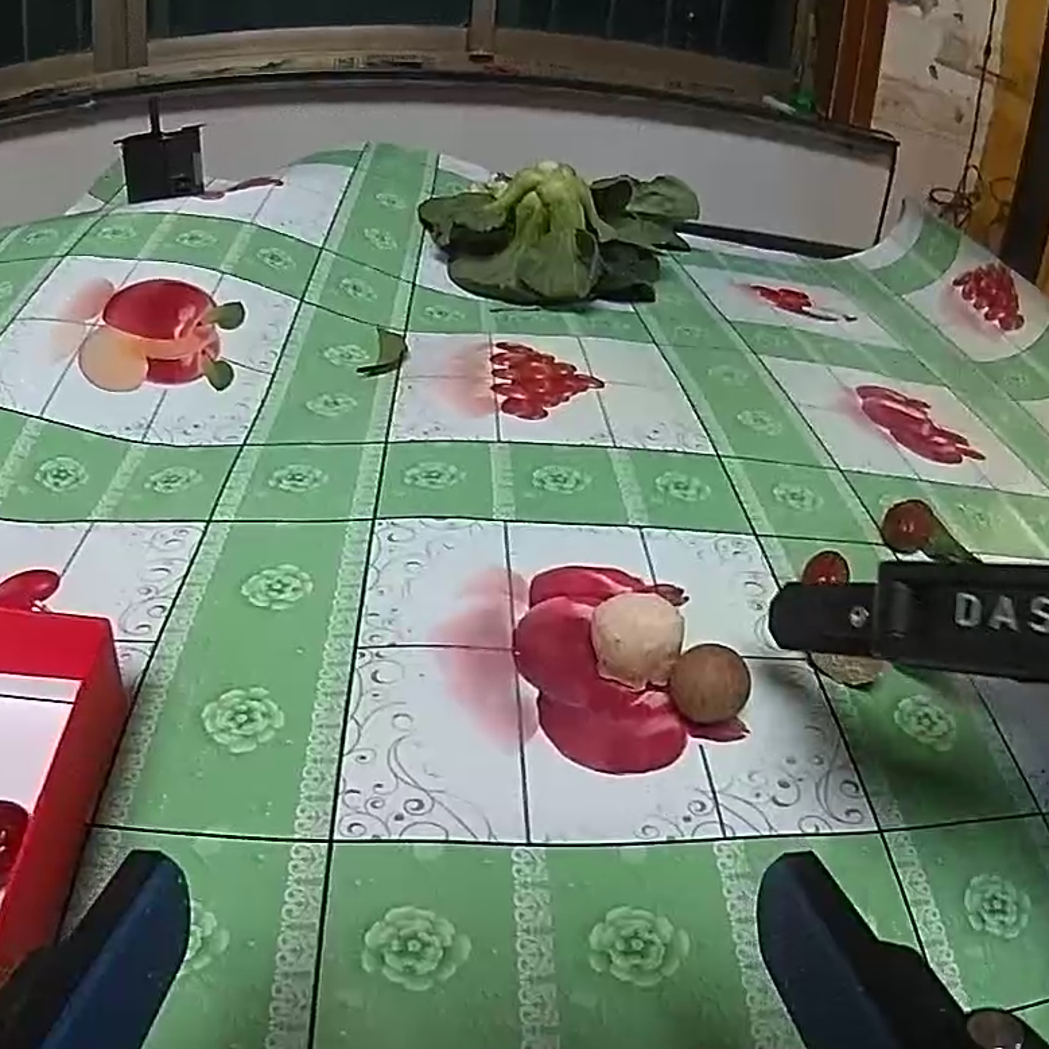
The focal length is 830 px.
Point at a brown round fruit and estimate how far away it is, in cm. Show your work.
Position in the image: (713, 684)
Endpoints: (705, 726), (714, 644)
Apparent size = √((714 − 705)² + (726 − 644)²) = 82 px
True size ≈ 2.2 cm
Depth = focal length × true size ÷ apparent size = 830 × 2.2 ÷ 82 = 22.3 cm
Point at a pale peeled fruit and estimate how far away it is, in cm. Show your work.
Position in the image: (637, 638)
Endpoints: (637, 593), (637, 688)
Apparent size = 688 − 593 = 95 px
True size ≈ 2.7 cm
Depth = focal length × true size ÷ apparent size = 830 × 2.7 ÷ 95 = 23.6 cm
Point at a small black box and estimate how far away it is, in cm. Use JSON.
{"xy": [158, 163], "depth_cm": 47.8}
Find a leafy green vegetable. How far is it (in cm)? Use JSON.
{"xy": [550, 228], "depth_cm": 48.0}
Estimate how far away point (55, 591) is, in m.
0.252
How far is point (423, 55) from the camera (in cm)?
114.6
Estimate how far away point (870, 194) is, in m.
1.271
